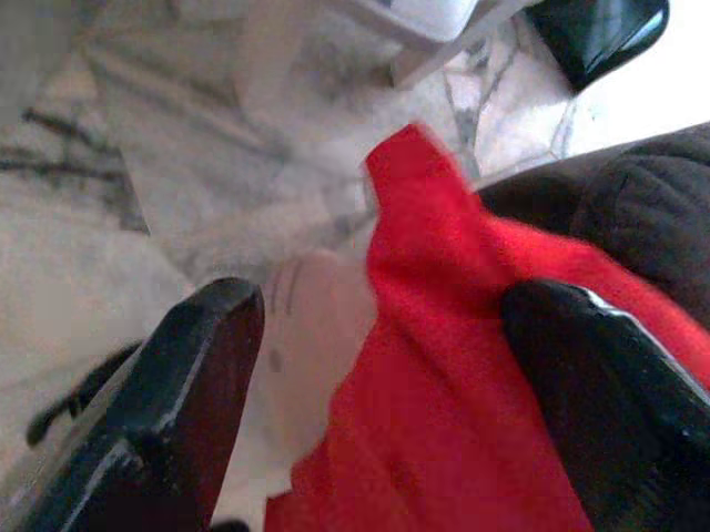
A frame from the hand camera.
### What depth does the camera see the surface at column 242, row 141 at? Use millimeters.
663

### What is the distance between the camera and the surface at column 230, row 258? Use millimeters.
660

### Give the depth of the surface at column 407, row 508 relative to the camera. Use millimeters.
101

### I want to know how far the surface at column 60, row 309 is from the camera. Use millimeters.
586

